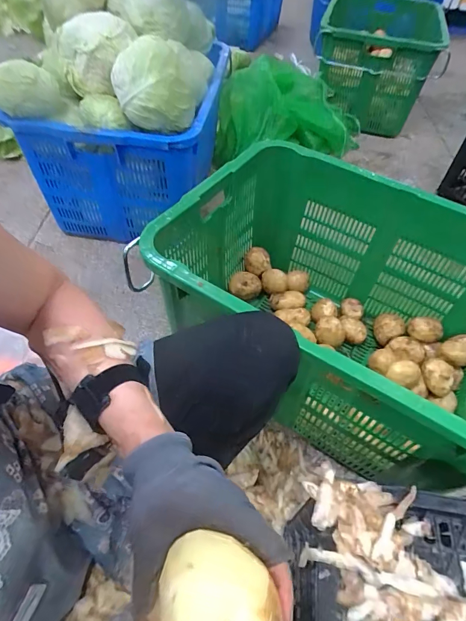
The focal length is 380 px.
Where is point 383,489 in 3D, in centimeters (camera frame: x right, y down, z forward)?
(18.1, 21.5, 45.4)

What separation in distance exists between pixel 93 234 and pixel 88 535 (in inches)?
35.86

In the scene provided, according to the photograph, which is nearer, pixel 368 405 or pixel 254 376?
pixel 254 376

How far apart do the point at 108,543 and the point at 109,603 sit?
96 millimetres

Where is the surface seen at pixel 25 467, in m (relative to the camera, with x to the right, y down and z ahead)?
(-0.209, 0.159, 0.380)

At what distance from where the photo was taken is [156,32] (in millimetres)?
889

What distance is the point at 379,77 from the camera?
1886 millimetres

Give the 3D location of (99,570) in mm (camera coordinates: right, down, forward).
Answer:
(-159, 310, 450)

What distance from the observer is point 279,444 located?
78.1 cm

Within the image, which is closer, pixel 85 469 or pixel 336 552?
pixel 85 469

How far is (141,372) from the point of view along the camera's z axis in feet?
1.13

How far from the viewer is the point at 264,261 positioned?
101.9 cm

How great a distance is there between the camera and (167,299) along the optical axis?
27.55 inches

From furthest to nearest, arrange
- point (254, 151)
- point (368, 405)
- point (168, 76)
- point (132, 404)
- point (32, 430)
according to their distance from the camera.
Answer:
point (254, 151) → point (168, 76) → point (368, 405) → point (32, 430) → point (132, 404)

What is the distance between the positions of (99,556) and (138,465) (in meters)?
0.23

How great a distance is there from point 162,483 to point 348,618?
300mm

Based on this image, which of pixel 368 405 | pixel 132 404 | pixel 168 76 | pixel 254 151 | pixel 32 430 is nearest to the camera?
pixel 132 404

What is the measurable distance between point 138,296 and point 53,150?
0.41m

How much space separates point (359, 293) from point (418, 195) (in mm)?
327

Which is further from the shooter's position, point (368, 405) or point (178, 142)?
point (178, 142)

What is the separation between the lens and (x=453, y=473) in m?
0.56

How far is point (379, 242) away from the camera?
923 millimetres

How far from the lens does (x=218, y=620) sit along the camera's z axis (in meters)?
0.18
